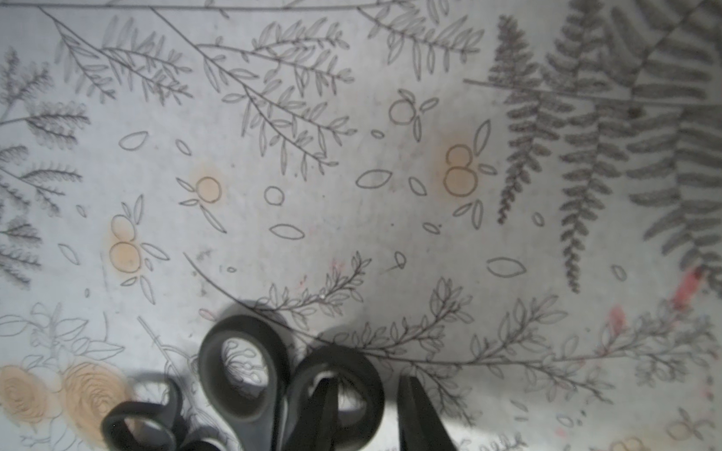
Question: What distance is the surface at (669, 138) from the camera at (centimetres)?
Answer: 7.2 centimetres

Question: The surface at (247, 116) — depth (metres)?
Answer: 0.090 metres

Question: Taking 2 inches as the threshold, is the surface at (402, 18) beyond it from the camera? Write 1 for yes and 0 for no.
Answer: 1

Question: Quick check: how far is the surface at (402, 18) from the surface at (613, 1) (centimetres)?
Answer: 5.0 centimetres

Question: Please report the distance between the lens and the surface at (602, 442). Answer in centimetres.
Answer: 8.9 centimetres

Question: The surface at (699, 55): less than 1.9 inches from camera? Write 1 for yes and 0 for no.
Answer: 0

